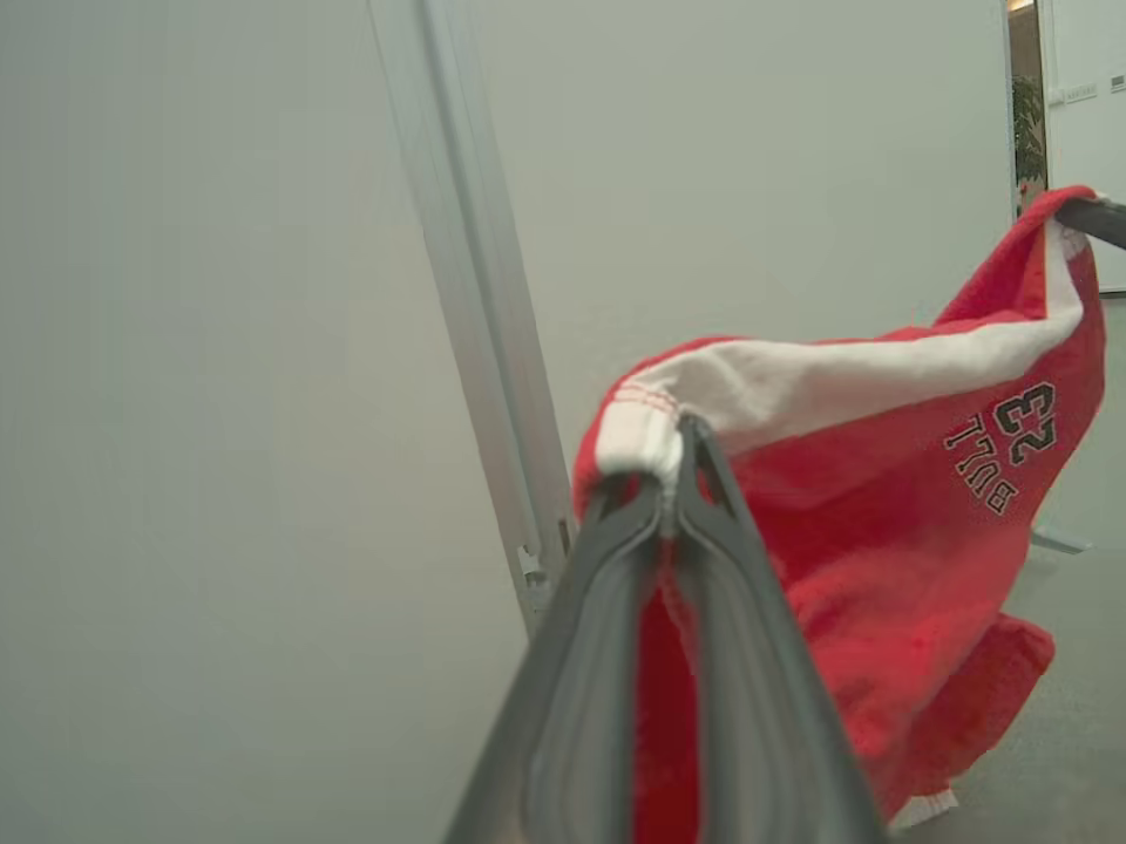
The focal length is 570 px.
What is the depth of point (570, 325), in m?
0.467
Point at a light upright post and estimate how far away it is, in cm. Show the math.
Pixel: (485, 351)
Opposite edges: (444, 315), (530, 297)
Apparent size = sqrt((530 - 444)^2 + (315 - 297)^2) = 88 px
True size: about 6.7 cm
Distance from the camera = focal length * true size / apparent size = 570 * 6.7 / 88 = 43.4 cm
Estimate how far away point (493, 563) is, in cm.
43.1
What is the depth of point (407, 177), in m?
0.379
